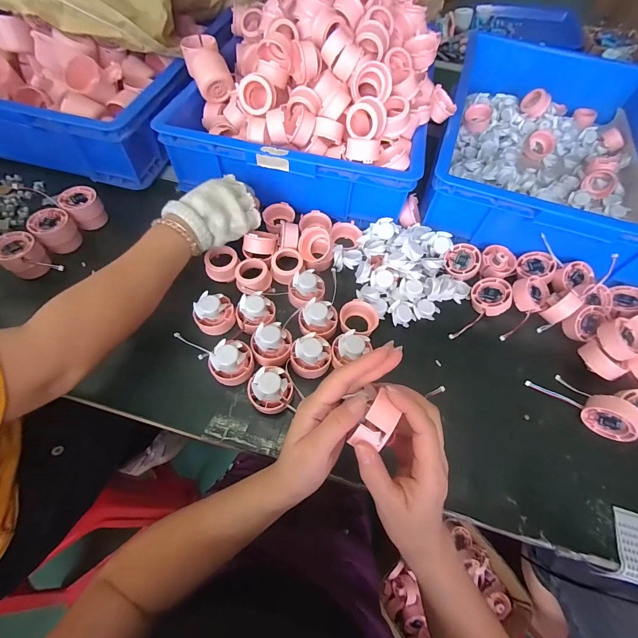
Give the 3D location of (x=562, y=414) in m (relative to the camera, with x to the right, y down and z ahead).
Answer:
(0.312, 0.122, 0.413)

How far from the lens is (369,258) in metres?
0.51

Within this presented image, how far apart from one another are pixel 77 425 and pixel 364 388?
1.545 feet

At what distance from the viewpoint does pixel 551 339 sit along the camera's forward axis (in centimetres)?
47.4

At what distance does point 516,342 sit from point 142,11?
0.79m

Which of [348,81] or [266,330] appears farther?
[348,81]

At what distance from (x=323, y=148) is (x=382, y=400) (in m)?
0.40

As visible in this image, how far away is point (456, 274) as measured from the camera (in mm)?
511

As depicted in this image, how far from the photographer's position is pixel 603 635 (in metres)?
0.42

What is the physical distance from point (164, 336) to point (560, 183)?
31.60 inches

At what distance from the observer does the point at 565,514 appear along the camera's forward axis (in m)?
0.36

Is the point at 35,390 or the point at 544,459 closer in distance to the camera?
the point at 35,390

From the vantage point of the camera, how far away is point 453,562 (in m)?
0.28

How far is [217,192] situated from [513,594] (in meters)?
1.00

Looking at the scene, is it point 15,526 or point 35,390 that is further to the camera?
point 15,526

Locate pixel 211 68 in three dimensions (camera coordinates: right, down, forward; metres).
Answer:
(-0.172, -0.401, 0.515)

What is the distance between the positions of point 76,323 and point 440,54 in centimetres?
116.7

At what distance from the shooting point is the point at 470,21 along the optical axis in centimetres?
100.2

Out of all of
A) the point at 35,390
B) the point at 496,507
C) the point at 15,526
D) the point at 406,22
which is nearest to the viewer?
the point at 35,390

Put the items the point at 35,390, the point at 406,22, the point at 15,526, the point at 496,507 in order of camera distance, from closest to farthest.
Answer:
the point at 35,390
the point at 496,507
the point at 15,526
the point at 406,22

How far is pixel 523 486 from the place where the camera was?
14.92 inches

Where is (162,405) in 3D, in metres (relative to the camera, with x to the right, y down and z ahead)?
(-0.287, 0.160, 0.592)

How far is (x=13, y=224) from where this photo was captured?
20.34 inches
